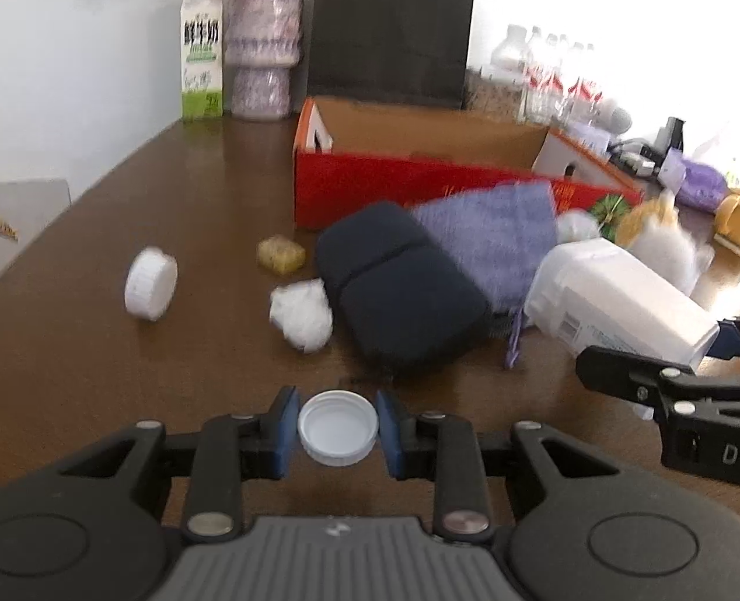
- Is the crumpled white wad at 302,312 nearer to the camera than the red cardboard box at 402,179, or the other way round?
- The crumpled white wad.
- dist the dark zip pouch at 397,290 to the small white cap at 338,427?
- 12.6 cm.
- Please report the distance between the lens and the milk carton at 201,62.
- 61.3 cm.
- In this picture, how far from the camera is the purple cloth bag at 496,226?
- 27.5 cm.
- how about the brown table at 52,343, is it farther than 14 cm from the camera
- Yes.
- Quick one: depth of the small yellow block at 281,254?
- 30.5 cm.
- Would you say the small white cap at 338,427 lies more than 6.8 cm from where the camera is?
- Yes.
- I need to know which of the black paper bag at 391,21 and the ribbed white lid at 150,283 is farther from the camera.
- The black paper bag.
